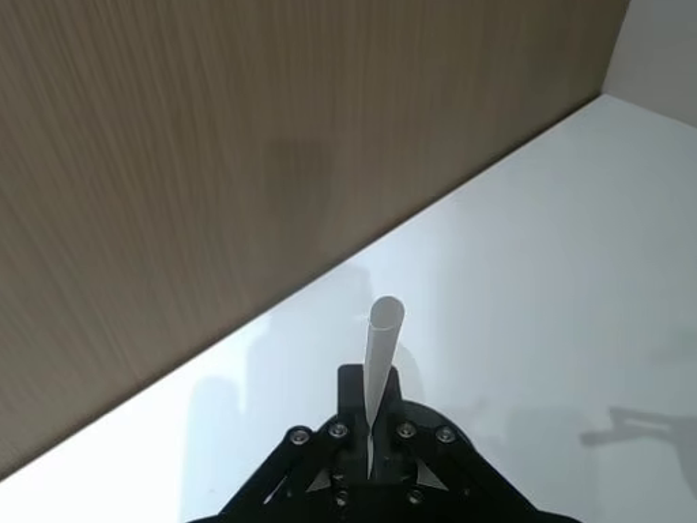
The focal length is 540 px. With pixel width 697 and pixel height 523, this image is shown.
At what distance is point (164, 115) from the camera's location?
0.942 ft

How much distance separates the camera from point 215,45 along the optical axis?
0.932ft

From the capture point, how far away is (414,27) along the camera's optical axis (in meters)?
0.380

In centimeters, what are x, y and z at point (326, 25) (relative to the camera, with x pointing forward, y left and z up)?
(32.6, 1.4, 14.3)

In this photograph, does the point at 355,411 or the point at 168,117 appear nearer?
the point at 355,411

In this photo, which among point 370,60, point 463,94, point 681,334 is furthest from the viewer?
point 463,94

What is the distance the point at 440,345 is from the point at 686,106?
18.28 inches

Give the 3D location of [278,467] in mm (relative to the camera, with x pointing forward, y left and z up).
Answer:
(123, 16, -48)

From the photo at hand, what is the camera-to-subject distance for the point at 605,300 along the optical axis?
44.8 centimetres

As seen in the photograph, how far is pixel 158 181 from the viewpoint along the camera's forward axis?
0.309 metres

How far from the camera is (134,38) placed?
254mm

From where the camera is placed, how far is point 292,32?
0.312 metres

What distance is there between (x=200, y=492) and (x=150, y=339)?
0.363 ft

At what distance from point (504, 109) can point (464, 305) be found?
21.5 centimetres

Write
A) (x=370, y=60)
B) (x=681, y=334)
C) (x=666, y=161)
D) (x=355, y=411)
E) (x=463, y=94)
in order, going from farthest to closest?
1. (x=666, y=161)
2. (x=463, y=94)
3. (x=681, y=334)
4. (x=370, y=60)
5. (x=355, y=411)

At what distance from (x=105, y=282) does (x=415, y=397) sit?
224mm

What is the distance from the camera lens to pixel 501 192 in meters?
0.564

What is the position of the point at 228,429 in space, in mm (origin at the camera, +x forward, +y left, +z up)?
(377, 85, -119)

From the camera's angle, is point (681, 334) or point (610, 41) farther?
point (610, 41)

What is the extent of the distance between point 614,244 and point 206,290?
1.213ft

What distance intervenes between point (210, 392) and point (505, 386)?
0.218 m

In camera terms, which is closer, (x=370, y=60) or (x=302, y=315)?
(x=370, y=60)

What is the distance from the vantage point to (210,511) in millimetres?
335
